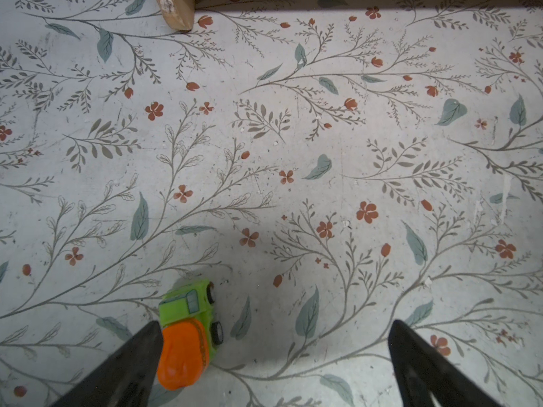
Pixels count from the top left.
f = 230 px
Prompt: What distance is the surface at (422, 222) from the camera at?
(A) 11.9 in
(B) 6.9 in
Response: B

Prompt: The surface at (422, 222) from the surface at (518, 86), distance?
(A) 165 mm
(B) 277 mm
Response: A

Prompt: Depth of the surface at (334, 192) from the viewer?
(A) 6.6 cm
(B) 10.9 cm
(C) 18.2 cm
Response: C

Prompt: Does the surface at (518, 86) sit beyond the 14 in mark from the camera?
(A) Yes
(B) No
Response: B

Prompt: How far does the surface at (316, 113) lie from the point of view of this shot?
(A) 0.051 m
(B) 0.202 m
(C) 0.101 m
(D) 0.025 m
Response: B

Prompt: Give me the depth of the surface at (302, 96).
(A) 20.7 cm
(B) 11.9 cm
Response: A

